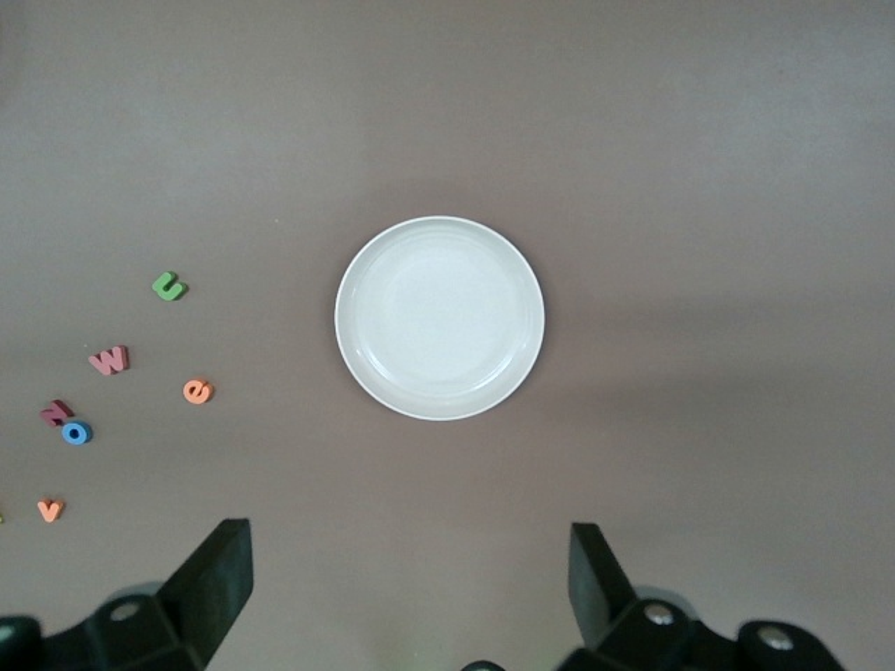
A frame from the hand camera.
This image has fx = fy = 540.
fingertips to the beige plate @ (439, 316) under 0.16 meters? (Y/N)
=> N
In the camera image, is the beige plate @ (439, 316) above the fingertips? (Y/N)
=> Y
